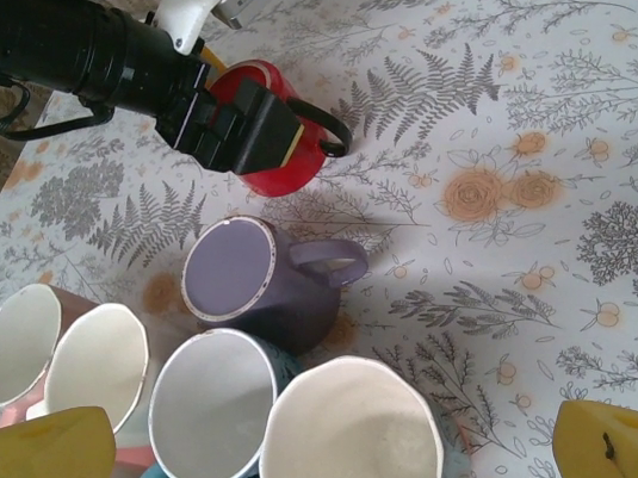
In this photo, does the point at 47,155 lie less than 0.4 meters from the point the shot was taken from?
nope
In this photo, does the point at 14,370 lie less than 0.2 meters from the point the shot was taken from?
nope
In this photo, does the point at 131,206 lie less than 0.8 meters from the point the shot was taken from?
yep
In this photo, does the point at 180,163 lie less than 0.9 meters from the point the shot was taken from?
yep
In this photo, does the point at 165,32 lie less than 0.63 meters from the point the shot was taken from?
yep
